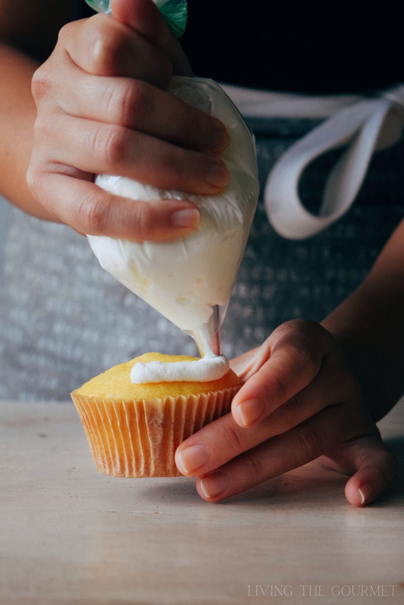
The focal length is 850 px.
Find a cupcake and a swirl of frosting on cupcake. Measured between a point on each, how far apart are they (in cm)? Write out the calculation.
Cupcake: pixel (146, 417), depth: about 34.5 cm
Swirl of frosting on cupcake: pixel (181, 371), depth: about 34.6 cm
Offset across the image: about 2.3 cm
Depth offset = 34.6 - 34.5 = 0.1 cm
Straight-line distance = sqrt(offset across the image^2 + depth offset^2) = sqrt(2.3^2 + 0.1^2) = 2.3 cm
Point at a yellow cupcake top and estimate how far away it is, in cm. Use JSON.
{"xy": [149, 390], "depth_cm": 34.5}
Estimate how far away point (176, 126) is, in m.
0.313
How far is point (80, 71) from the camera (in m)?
0.316
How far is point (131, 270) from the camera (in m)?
0.324
